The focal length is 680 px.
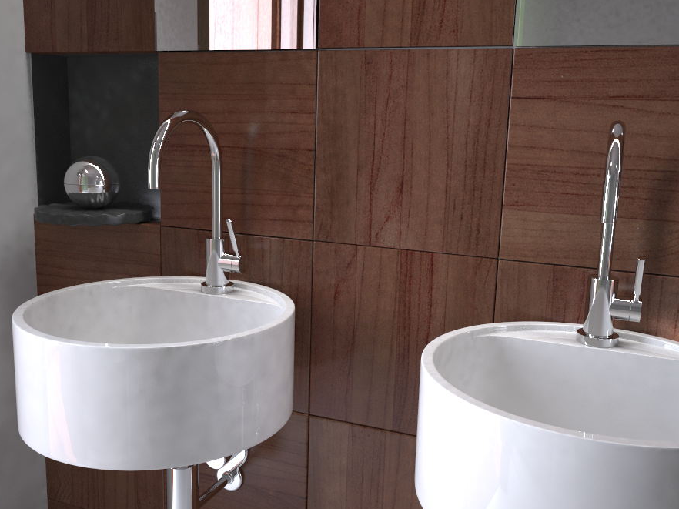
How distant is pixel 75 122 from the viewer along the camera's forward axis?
1.47 metres

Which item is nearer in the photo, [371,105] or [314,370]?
[371,105]

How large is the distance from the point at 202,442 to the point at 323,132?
1.74ft

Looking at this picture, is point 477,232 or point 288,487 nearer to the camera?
point 477,232

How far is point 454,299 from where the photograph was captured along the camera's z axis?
1.09 m

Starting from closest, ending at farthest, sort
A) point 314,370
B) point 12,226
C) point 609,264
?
1. point 609,264
2. point 314,370
3. point 12,226

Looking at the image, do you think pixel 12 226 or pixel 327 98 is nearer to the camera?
pixel 327 98

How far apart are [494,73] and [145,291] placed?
0.70m

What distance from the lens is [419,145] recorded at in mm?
1077

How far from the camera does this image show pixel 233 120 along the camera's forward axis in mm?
1195

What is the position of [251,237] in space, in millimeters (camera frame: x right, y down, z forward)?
(-157, -30, 1219)

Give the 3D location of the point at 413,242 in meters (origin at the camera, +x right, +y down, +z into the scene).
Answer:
(0.12, -0.02, 1.11)

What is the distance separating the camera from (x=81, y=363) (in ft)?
2.84

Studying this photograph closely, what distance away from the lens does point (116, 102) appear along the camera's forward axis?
1425mm

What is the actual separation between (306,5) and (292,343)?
544 mm

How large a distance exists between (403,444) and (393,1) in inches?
28.7

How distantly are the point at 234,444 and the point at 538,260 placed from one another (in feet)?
1.71

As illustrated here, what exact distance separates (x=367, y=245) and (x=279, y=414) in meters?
0.31

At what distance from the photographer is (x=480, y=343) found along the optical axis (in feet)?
3.24

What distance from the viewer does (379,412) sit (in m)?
1.18

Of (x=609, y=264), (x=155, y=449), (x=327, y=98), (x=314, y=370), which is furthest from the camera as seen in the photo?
(x=314, y=370)

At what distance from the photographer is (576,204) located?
3.28 feet

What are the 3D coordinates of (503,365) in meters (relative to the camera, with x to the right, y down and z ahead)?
(0.24, 0.16, 1.00)
